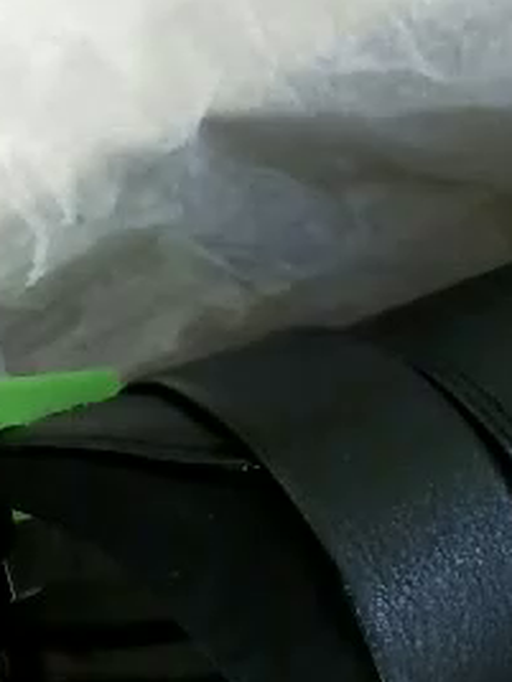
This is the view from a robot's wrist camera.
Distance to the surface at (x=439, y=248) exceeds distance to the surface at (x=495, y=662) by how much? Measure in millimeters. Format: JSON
{"result_mm": 73}
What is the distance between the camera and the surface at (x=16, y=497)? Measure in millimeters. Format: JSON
{"result_mm": 100}
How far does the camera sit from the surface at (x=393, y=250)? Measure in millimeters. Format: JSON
{"result_mm": 165}
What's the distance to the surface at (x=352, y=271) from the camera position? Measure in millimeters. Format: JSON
{"result_mm": 168}
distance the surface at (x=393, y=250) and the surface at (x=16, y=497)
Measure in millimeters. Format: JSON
{"result_mm": 90}
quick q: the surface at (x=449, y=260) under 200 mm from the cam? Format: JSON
{"result": true}
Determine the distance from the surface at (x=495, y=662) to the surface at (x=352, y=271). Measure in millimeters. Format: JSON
{"result_mm": 90}
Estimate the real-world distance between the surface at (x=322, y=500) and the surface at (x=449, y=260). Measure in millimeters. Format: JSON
{"result_mm": 84}
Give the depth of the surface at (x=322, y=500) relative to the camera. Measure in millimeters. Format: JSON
{"result_mm": 91}
